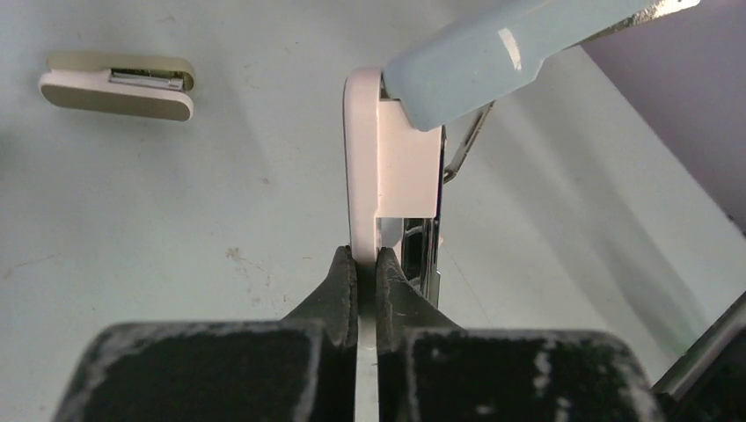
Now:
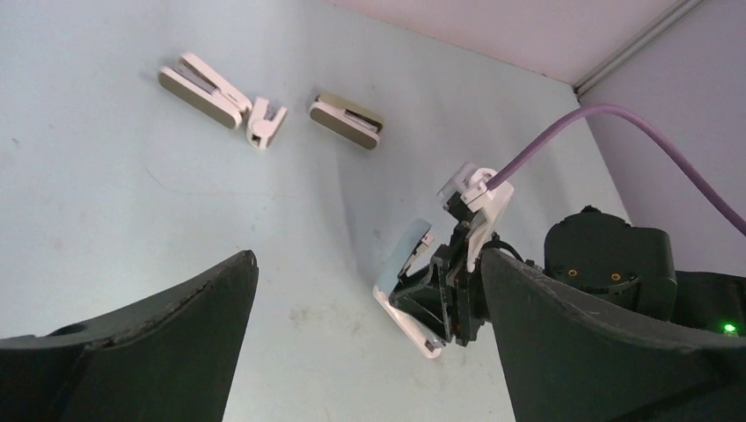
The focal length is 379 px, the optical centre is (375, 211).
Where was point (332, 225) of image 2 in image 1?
[142, 276]
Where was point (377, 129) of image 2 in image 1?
[183, 83]
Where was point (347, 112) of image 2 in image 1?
[113, 73]
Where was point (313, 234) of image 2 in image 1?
[108, 307]
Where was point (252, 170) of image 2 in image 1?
out of view
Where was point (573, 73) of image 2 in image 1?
out of view
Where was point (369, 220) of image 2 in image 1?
[213, 237]
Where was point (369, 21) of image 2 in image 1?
out of view
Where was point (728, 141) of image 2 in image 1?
out of view
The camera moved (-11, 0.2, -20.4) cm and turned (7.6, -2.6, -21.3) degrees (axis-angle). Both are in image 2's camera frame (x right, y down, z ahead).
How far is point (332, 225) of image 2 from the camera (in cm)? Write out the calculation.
Match in image 1: (142, 276)
Lens distortion: small
Corrected for the turn = (142, 276) rotated by (-7.6, 2.6, 21.3) degrees = (145, 239)
Parallax in x = 145 - 332 = -187 px
Pixels from centre = 145 - 375 = -230 px
Depth = (focal length * move right - pixels from centre * move ahead) / parallax = (379 * (-11) - (-230) * (-20.4)) / (-187) = (-4169 - 4692) / (-187) = -8861 / (-187) = 47.4 cm
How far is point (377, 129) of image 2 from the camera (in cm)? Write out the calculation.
Match in image 1: (183, 83)
Lens distortion: small
Corrected for the turn = (183, 83) rotated by (-7.6, 2.6, 21.3) degrees = (258, 84)
Parallax in x = 258 - 377 = -119 px
Pixels from centre = 258 - 375 = -117 px
Depth = (focal length * move right - pixels from centre * move ahead) / parallax = (379 * (-11) - (-117) * (-20.4)) / (-119) = (-4169 - 2386.8) / (-119) = -6555.8 / (-119) = 55.1 cm
